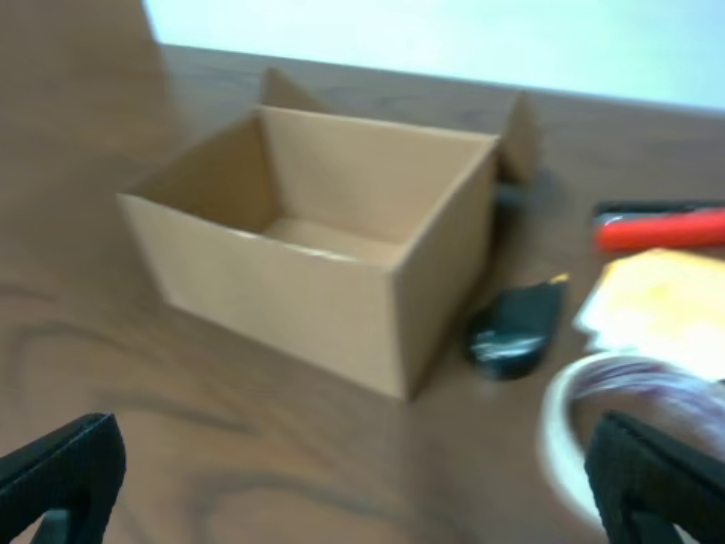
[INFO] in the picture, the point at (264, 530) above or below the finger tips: Below
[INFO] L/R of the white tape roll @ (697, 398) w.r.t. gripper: Right
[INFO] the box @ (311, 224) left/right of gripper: Left
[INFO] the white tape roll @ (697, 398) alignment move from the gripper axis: 17.3 centimetres right, 8.9 centimetres down
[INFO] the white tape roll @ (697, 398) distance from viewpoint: 24.5 centimetres
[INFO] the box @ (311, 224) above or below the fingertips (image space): Above
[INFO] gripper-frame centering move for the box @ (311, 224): 3.7 centimetres left, 6.9 centimetres down
